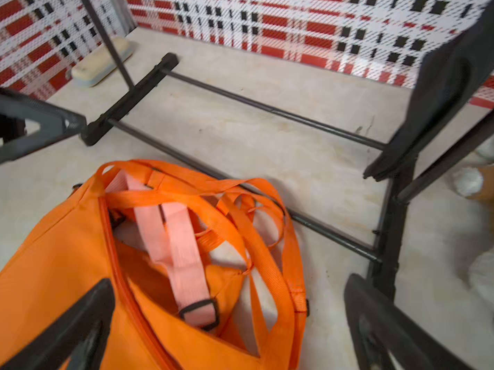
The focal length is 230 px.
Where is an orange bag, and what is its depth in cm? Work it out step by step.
Position in the image: (70, 254)
Edges: (5, 266), (302, 266)
Size in the image = 302 - 5 = 297 px
Real size ≈ 35.2 cm
Distance = focal length × real size / size in the image = 230 × 35.2 / 297 = 27.3 cm
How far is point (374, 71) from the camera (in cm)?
54.8
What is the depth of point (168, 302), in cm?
29.0
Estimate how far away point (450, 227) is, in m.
0.335
